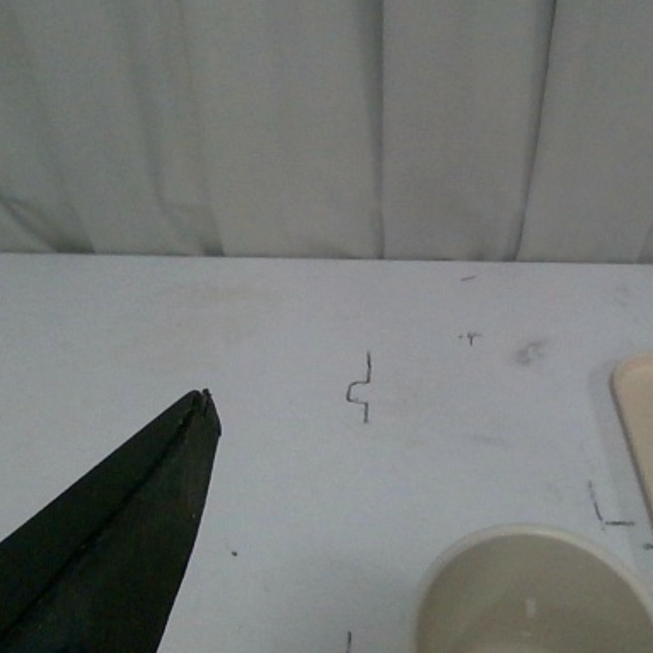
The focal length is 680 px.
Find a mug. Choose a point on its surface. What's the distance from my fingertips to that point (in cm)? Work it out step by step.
Where the fingertips would meet: pixel (478, 397), depth ≈ 10.2 cm
Mug: pixel (541, 594), depth ≈ 30.2 cm
Ahead = object depth - fingertip depth = 30.2 - 10.2 = 20.0 cm
Right of the fingertips ≈ 4.6 cm
Down from the fingertips ≈ 13.1 cm
Distance = sqrt(ahead^2 + right^2 + down^2) = sqrt(20.0^2 + 4.6^2 + 13.1^2) = 24.3 cm
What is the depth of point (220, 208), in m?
0.571
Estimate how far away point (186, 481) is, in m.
0.089
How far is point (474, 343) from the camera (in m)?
0.518
